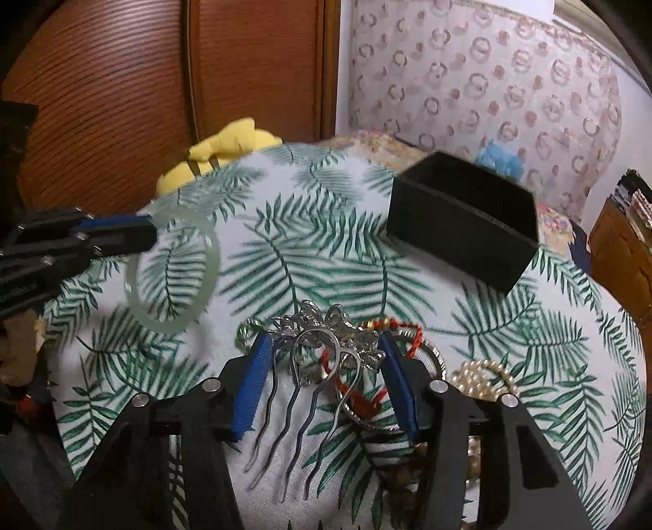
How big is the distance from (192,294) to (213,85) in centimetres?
89.7

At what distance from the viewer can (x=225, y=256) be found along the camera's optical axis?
20.3 centimetres

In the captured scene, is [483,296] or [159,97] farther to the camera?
[159,97]

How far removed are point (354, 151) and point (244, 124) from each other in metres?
0.633

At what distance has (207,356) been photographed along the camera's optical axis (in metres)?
0.141

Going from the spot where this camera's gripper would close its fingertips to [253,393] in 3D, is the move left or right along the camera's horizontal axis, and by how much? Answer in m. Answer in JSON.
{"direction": "left", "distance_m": 0.027}

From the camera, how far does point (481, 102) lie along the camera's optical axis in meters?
1.255

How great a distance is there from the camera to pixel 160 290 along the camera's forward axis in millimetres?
177

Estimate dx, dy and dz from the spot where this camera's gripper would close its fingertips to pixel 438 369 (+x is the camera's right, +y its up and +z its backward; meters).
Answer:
(0.066, -0.019, -0.002)

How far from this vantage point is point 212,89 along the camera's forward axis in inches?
25.86

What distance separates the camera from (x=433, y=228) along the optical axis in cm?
18.6

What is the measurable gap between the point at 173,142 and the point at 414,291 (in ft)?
3.054

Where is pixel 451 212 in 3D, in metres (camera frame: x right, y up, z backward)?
(0.095, 0.047, -0.167)

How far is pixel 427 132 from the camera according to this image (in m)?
1.678

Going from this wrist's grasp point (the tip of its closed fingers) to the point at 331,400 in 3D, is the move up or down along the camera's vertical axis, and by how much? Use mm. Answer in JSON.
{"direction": "down", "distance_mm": 32}

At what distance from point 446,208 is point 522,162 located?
1970 millimetres

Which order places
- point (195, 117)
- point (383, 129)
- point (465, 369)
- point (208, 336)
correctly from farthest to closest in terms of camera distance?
point (383, 129)
point (195, 117)
point (208, 336)
point (465, 369)

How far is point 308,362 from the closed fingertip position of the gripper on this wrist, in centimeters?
2.2

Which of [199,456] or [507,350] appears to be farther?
[507,350]

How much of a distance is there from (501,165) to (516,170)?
0.128 meters

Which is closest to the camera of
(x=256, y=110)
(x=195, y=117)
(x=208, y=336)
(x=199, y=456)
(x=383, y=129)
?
(x=199, y=456)

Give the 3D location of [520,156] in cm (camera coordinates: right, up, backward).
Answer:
(147.0, 88.6, -129.3)

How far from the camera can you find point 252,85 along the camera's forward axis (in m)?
0.779

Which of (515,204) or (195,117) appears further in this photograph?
(195,117)

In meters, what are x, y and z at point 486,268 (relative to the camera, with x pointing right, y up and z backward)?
(0.129, 0.006, -0.171)

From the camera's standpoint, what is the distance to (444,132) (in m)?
1.588

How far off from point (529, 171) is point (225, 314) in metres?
2.131
